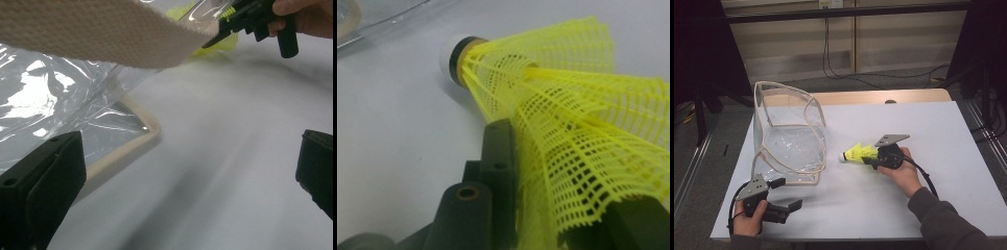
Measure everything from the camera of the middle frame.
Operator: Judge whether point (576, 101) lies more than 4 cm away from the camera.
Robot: Yes
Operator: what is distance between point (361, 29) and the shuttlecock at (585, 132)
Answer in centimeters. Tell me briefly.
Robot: approx 17.2 cm
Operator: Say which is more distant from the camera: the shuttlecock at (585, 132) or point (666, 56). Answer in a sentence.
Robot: Point (666, 56) is the more distant one.
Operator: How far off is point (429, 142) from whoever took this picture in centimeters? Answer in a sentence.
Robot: It's 14.7 cm away.
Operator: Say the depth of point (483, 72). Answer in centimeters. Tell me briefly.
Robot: 12.9 cm from the camera.
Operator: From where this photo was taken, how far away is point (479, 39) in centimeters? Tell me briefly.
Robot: Close to 14.6 cm.
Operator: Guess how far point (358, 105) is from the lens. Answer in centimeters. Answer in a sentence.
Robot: Point (358, 105) sits about 16.5 cm away.
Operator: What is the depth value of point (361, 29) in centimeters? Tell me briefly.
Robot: 19.9 cm, roughly.
